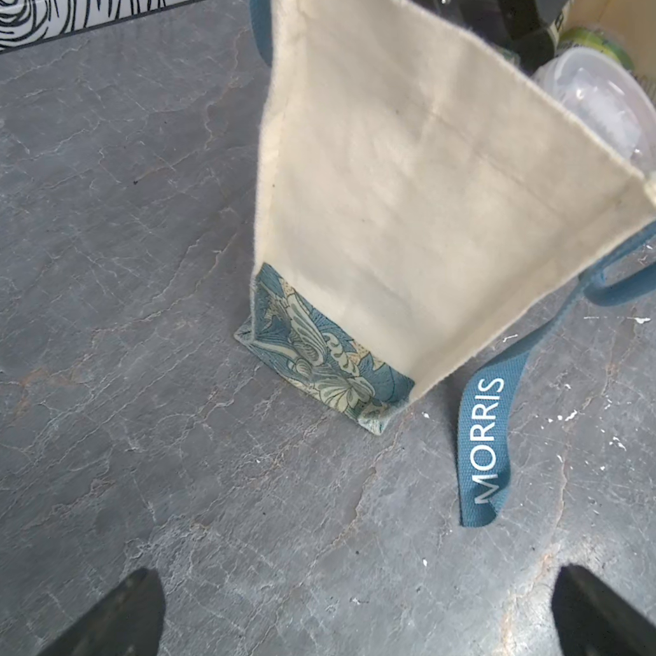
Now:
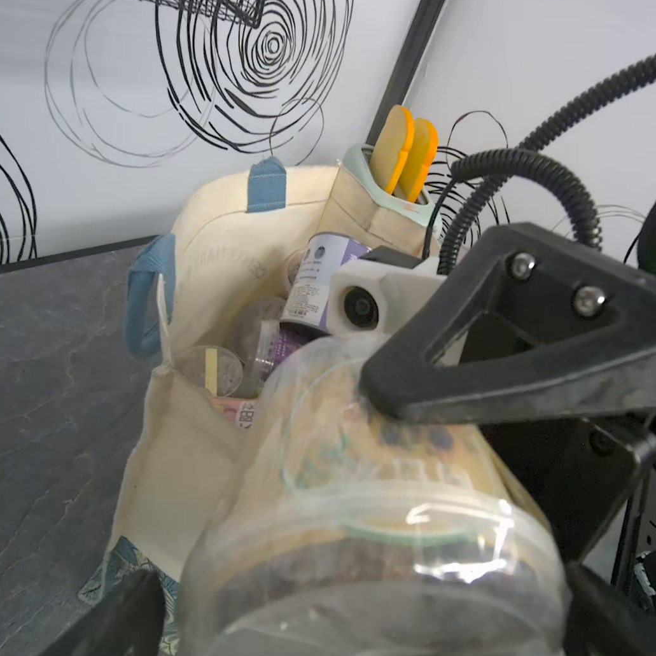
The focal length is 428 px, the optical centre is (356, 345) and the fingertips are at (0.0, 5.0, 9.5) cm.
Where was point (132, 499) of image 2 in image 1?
[272, 205]
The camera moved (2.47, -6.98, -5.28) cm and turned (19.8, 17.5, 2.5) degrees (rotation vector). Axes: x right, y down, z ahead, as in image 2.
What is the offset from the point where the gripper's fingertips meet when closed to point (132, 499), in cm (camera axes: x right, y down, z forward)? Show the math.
Match in image 1: (272, 205)
Lens distortion: small, but non-square pixels can throw off triangulation
Depth by eye ≈ 23.9 cm
Right of the camera ≈ -12.5 cm
Down from the camera ≈ 8.0 cm
Offset = (right, down, depth) - fingertips = (-12.5, 8.0, 23.9) - (0.0, 5.0, 9.5) = (-12.5, 3.0, 14.4) cm
Between the fingers? no
